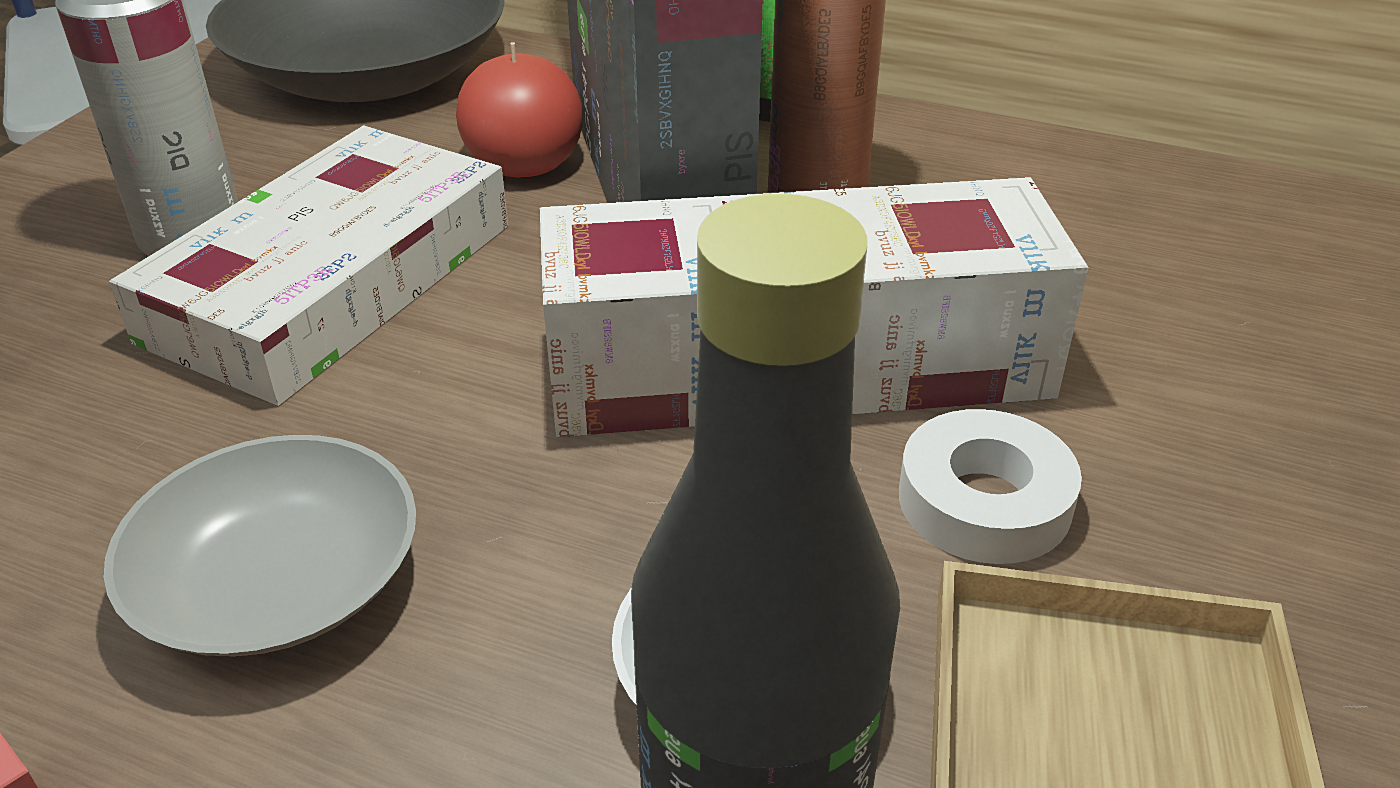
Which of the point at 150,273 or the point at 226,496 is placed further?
the point at 150,273

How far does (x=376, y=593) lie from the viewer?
0.432 metres

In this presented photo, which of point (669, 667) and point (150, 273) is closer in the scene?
point (669, 667)

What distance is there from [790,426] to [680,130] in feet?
1.112

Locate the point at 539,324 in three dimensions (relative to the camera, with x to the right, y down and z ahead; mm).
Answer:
(-76, -33, 590)

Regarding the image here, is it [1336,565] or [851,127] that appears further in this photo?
[851,127]

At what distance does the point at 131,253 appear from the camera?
63.7 centimetres

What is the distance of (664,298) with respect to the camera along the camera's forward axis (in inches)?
19.22

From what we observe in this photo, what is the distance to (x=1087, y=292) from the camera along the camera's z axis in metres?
0.610

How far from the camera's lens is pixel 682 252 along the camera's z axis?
1.673ft

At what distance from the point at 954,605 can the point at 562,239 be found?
21.5 cm

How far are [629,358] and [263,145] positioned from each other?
34.1 cm

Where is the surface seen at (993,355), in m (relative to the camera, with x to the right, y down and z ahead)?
(0.124, -0.016, 0.526)

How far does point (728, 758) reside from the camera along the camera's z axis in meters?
0.270

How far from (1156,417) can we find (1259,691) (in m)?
0.146

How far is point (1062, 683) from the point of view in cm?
42.5

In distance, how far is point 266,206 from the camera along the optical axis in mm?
603
